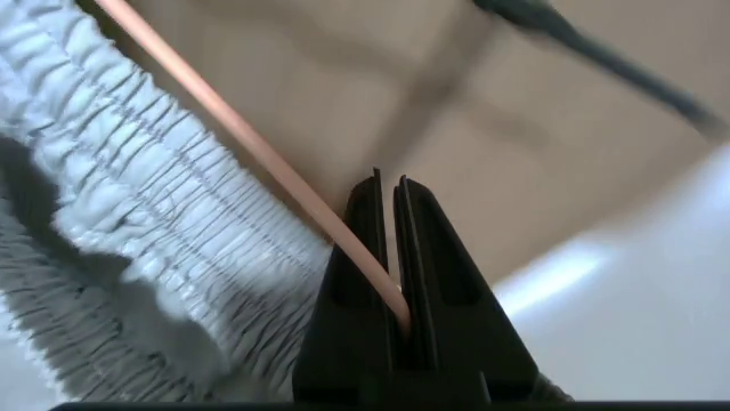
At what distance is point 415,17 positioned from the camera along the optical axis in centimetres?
64.4

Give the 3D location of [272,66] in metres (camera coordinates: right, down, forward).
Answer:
(-0.173, -0.266, 0.705)

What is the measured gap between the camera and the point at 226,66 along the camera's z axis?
2.282 feet

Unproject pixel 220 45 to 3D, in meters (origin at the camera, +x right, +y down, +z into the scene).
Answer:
(-0.254, -0.288, 0.658)

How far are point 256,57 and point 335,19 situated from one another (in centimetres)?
16.7

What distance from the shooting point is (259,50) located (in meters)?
0.672

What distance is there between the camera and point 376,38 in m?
0.670

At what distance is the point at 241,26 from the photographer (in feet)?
2.069

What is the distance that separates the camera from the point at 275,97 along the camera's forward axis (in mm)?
768

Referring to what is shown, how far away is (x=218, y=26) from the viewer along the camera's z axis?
2.059 feet

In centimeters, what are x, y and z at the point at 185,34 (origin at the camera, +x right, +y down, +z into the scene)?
(-30.9, -29.7, 63.7)

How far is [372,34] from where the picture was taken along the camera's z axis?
0.665 meters

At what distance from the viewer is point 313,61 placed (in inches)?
27.65
